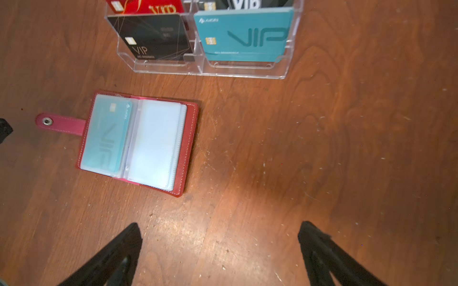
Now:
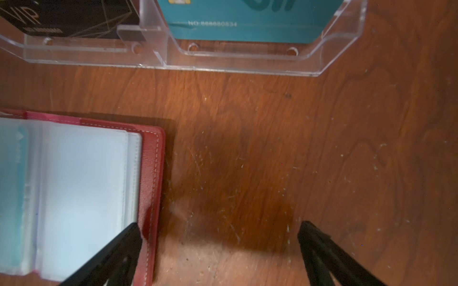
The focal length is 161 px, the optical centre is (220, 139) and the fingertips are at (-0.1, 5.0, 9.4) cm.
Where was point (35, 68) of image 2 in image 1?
[137, 75]
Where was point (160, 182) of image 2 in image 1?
[193, 132]
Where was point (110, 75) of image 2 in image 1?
[173, 78]
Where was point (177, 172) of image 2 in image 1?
[202, 129]
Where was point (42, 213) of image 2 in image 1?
[131, 147]
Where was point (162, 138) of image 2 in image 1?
[197, 108]
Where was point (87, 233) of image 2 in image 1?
[153, 158]
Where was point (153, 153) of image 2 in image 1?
[192, 116]
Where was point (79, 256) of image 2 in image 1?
[147, 171]
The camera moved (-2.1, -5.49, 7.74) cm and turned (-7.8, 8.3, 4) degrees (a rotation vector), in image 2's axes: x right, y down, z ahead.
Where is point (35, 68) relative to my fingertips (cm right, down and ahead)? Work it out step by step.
In image 1: (137, 75)
Lens distortion: small
Without the rotation = (137, 75) rotated by (7.8, -8.3, -4) degrees = (91, 48)
Disparity in x = 91 - 35 = 56 px
Pixels from centre = 91 - 220 = -129 px
Depth = (focal length * move right - pixels from centre * move ahead) / disparity = (161 * (-2.1) - (-129) * 7.74) / 56 = (-338.1 - (-998.46)) / 56 = 660.36 / 56 = 11.8 cm
Right of the camera: about -13.6 cm
Down from the camera: about -4.9 cm
Offset = (right, down, depth) - fingertips = (-13.6, -4.9, 11.8) - (-0.1, 5.0, 9.4) = (-13.5, -9.9, 2.4) cm
Between the fingers? no
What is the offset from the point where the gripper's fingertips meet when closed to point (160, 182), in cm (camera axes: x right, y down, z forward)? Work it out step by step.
In image 1: (193, 132)
Lens distortion: small
Without the rotation = (193, 132) rotated by (7.8, -8.3, -4) degrees = (166, 112)
Disparity in y = 112 - 182 = -70 px
Pixels from centre = 112 - 139 = -27 px
Depth = (focal length * move down - pixels from centre * move ahead) / disparity = (161 * (-5.49) - (-27) * 7.74) / (-70) = (-883.89 - (-208.98)) / (-70) = -674.91 / (-70) = 9.6 cm
Right of the camera: about -3.6 cm
Down from the camera: about 2.4 cm
Offset = (right, down, depth) - fingertips = (-3.6, 2.4, 9.6) - (-0.1, 5.0, 9.4) = (-3.5, -2.6, 0.2) cm
Between the fingers? no
